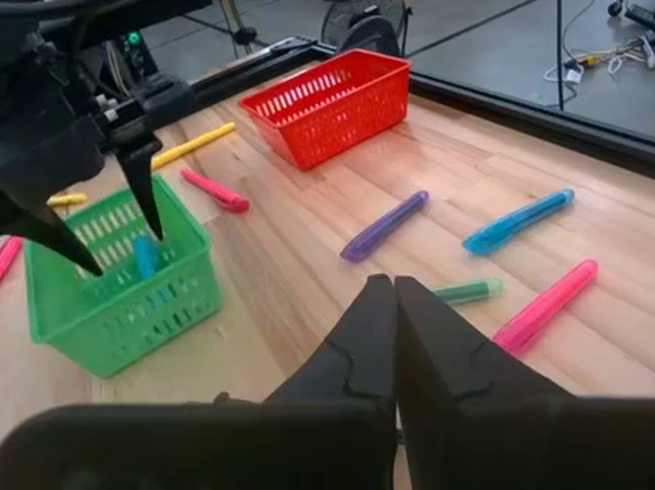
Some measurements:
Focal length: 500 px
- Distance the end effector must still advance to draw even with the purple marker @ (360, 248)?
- 229 mm.
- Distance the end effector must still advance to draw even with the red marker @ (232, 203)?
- 335 mm.
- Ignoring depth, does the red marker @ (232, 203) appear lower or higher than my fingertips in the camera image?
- Higher.
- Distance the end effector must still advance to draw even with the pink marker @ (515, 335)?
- 125 mm.
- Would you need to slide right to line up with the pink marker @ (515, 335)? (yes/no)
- Yes.
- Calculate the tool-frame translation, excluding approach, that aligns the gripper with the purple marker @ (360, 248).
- 1 mm to the right, 92 mm down.
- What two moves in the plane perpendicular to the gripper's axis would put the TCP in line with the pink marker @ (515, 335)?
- 78 mm to the right, 94 mm down.
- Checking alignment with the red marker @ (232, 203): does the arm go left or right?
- Left.
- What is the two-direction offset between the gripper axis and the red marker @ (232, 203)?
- 112 mm to the left, 95 mm down.
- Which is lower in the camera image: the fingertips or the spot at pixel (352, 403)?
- The spot at pixel (352, 403).
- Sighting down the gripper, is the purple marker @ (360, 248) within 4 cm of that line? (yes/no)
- No.
